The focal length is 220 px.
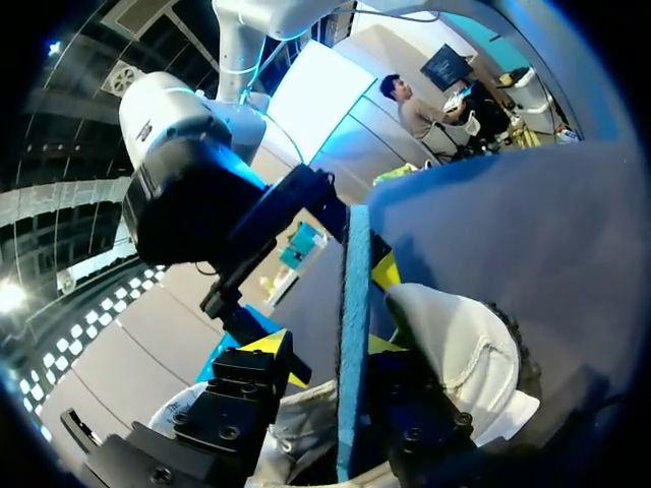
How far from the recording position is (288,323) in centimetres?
63.7

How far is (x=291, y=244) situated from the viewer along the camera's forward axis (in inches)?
65.40

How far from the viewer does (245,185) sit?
111 mm

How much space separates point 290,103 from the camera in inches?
59.78

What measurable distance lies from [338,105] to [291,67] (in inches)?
20.83

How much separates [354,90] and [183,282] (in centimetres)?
266.9

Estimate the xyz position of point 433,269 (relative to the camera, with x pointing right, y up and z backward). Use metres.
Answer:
(0.140, -0.027, -0.249)

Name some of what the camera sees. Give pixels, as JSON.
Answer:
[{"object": "shoe", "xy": [469, 351]}, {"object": "insole", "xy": [351, 336]}]

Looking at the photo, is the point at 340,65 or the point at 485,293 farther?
the point at 340,65

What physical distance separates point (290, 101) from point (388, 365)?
1.97m

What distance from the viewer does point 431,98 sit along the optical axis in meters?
1.72

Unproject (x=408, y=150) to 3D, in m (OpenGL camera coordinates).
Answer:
(0.789, 0.915, -1.747)

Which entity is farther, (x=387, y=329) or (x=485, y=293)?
(x=387, y=329)

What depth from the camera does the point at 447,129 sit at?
51.00 inches

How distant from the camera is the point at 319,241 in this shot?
171.6 centimetres

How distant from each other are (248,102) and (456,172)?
1.788 feet

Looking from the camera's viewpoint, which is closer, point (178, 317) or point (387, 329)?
point (387, 329)

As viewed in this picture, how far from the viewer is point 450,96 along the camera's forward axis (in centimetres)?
163.1
